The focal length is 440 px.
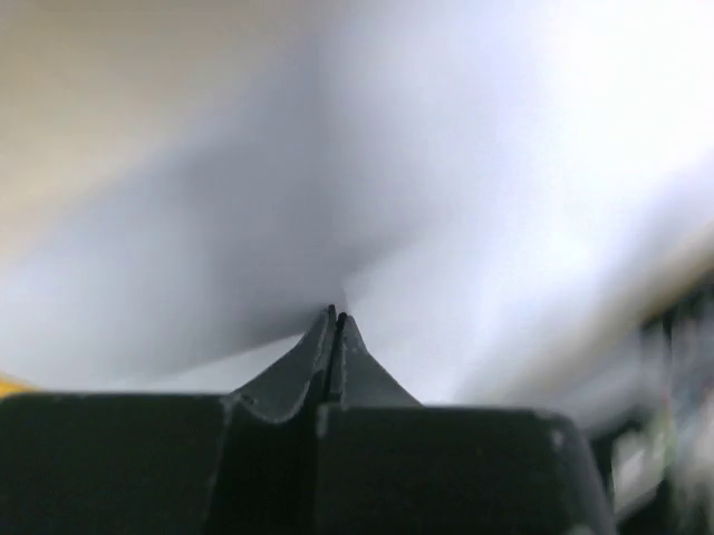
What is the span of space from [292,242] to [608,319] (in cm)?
25.7

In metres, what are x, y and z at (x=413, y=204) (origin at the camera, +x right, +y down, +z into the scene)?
(0.019, -0.022, 0.145)

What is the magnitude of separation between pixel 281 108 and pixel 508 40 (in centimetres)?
6.9

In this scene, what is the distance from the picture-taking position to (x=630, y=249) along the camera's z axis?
246 mm

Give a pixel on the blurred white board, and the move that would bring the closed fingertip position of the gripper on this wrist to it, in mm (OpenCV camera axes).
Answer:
[502,168], offset (58, -54, 6)

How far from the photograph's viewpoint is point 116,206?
0.333 feet

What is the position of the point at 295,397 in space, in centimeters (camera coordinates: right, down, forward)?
(-1.1, 2.3, 7.8)

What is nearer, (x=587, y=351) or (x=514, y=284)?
(x=514, y=284)

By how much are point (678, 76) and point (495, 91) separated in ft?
0.311

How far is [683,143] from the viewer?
0.664 ft

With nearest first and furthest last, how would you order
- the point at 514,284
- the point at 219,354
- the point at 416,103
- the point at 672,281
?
the point at 416,103 < the point at 219,354 < the point at 514,284 < the point at 672,281

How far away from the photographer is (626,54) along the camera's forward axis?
0.487 feet

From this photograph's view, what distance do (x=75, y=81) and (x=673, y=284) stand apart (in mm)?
366

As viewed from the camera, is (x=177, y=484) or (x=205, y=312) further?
(x=205, y=312)

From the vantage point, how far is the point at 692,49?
16.3cm

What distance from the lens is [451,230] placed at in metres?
0.162

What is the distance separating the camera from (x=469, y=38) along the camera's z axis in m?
0.117

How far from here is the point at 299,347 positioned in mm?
108
